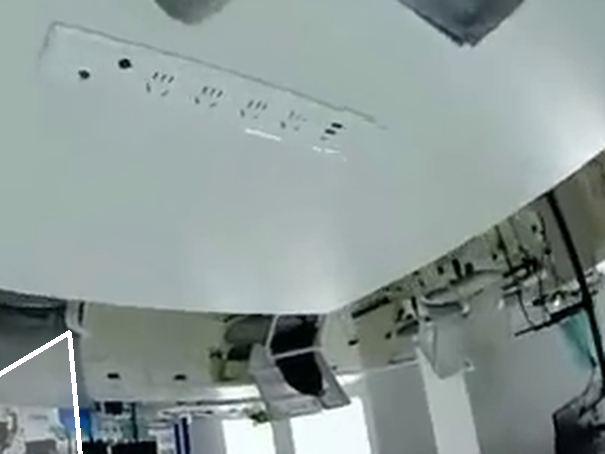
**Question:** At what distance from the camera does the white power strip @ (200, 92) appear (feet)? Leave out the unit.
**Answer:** 1.1

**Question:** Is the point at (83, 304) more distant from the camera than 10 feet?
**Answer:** no

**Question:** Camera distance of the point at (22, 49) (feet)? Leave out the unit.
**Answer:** 0.8

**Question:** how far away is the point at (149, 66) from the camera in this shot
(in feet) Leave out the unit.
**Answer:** 1.0

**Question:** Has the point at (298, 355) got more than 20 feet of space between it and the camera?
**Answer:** no

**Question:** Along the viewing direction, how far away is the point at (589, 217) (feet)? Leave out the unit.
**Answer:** 8.6

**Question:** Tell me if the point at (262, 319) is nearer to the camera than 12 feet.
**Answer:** yes

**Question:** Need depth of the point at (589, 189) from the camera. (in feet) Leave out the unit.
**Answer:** 8.7

